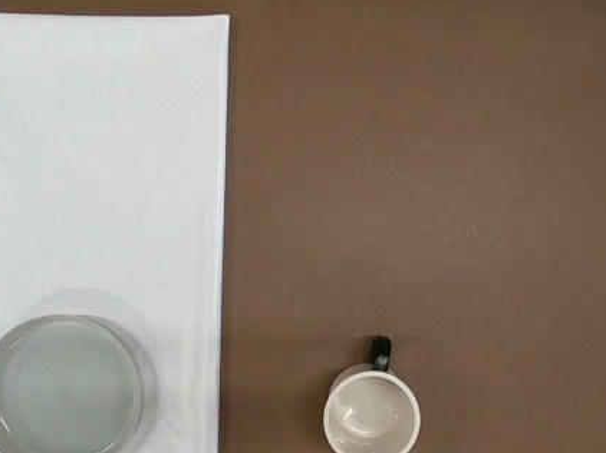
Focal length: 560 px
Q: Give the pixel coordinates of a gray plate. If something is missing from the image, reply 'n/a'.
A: (59, 396)
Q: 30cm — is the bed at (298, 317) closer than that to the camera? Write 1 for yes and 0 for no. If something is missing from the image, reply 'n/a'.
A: n/a
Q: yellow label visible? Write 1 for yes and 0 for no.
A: 0
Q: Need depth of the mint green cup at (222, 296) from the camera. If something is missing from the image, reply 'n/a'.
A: n/a
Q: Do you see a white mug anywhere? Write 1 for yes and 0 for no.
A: 1
